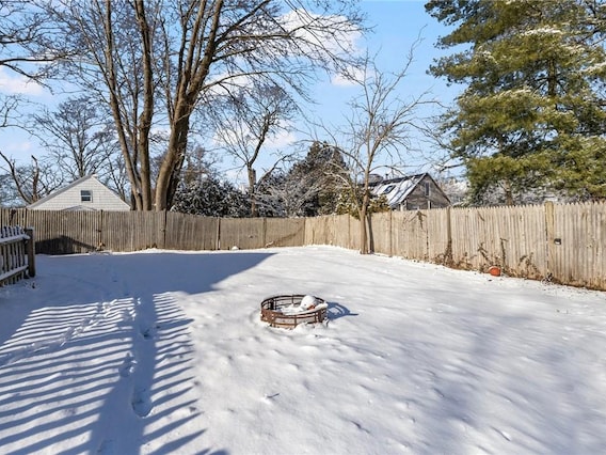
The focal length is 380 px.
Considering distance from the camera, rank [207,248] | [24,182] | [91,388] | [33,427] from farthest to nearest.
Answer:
1. [24,182]
2. [207,248]
3. [91,388]
4. [33,427]

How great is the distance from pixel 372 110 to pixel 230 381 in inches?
492

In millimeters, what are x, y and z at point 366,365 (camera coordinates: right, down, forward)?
(589, 1283, 3563)

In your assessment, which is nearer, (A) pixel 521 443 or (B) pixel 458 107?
(A) pixel 521 443

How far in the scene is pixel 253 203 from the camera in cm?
2537

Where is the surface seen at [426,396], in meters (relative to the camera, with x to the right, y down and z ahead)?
(0.99, 1.36, 3.09)

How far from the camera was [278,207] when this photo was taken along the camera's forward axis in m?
27.7

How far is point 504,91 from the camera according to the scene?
11708mm

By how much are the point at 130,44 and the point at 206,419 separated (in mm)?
17526

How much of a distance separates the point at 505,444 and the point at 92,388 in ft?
9.86

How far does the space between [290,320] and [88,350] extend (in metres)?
2.08

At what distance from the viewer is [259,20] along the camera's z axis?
535 inches

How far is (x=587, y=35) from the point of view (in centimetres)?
1101

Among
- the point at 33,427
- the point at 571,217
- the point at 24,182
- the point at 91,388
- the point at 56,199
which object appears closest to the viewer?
the point at 33,427

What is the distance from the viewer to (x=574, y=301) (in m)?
6.70

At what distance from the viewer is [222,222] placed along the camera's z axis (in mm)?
17516

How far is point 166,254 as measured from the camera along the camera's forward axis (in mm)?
12075

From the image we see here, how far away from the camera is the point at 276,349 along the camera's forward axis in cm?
387

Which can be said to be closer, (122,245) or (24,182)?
(122,245)

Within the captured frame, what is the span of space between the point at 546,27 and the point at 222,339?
1212 centimetres

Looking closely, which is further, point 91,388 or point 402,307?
point 402,307

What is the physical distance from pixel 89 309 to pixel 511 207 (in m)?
8.74

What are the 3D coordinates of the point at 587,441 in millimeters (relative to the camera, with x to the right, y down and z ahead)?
(2016, 1518, 2709)
